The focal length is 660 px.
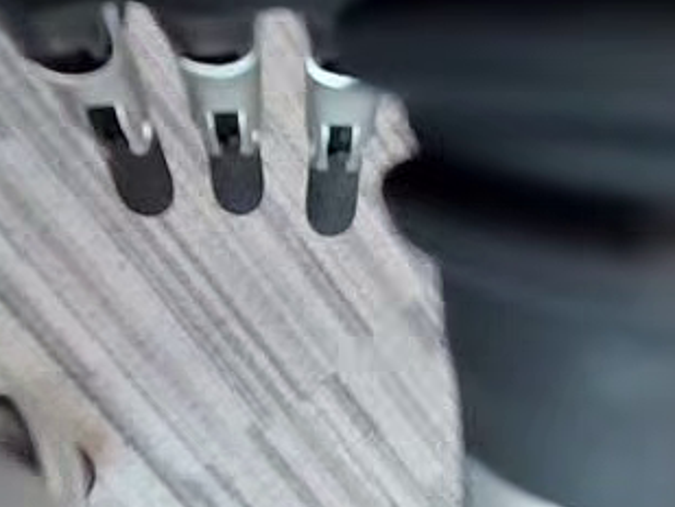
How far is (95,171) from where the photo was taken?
578mm

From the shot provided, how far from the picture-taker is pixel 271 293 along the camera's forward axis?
2.037 feet

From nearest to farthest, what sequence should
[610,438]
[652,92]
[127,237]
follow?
1. [652,92]
2. [610,438]
3. [127,237]

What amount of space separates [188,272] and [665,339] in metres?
0.529

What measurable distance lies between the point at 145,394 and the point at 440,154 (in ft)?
1.638

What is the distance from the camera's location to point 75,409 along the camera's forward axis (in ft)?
1.724

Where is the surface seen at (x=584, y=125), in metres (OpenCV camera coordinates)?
(0.032, -0.016, 0.091)

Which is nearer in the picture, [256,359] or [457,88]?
[457,88]

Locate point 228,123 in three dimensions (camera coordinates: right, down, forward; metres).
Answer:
(-0.031, -0.036, 0.193)

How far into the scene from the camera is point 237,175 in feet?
0.714

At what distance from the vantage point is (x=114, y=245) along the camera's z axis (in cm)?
57.0

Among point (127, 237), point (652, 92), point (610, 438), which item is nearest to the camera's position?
point (652, 92)

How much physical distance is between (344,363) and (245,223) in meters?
0.163

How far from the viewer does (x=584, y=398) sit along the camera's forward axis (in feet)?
0.344

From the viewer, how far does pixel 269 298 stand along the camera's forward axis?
0.619m

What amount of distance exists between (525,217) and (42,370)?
510 millimetres

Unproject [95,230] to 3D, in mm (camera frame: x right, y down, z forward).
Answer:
(-207, -18, 566)

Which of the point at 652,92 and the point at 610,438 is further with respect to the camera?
the point at 610,438

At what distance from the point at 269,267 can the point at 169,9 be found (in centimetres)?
50.3

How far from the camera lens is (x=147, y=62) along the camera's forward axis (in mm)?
621

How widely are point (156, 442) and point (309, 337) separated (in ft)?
0.564

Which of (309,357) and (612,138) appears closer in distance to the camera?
(612,138)

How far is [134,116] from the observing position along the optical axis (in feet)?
0.544
